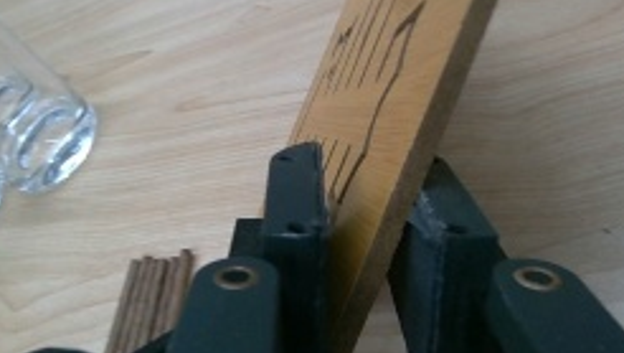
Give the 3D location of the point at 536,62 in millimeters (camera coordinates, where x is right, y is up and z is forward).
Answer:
(84, 43, 206)

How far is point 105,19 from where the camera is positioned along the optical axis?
38.3 cm

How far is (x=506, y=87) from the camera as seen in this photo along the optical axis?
0.206 m

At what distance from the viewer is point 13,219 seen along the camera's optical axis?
0.309 meters

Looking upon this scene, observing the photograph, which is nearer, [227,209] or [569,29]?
[569,29]

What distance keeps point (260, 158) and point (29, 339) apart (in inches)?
5.34

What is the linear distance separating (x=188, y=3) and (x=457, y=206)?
30.0 centimetres

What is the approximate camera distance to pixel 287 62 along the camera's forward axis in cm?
27.0

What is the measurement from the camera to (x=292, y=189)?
0.091m

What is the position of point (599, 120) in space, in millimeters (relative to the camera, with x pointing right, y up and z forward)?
(96, 19, 183)

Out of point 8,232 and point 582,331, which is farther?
point 8,232

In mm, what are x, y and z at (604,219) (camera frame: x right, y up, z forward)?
(88, -13, 167)

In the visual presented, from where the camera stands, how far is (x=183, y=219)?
248 mm

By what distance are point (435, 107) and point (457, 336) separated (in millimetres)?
32

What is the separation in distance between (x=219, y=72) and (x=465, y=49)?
23.1 cm

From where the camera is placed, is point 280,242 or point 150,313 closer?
point 280,242

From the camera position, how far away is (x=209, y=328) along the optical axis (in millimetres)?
62

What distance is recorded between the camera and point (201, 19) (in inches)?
12.84

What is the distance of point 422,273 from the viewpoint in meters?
0.081

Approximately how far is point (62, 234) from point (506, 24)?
0.234m

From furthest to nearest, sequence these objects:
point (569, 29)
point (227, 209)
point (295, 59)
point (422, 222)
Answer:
point (295, 59), point (227, 209), point (569, 29), point (422, 222)

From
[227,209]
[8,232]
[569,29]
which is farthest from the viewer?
[8,232]

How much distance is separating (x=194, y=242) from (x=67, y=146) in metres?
0.112
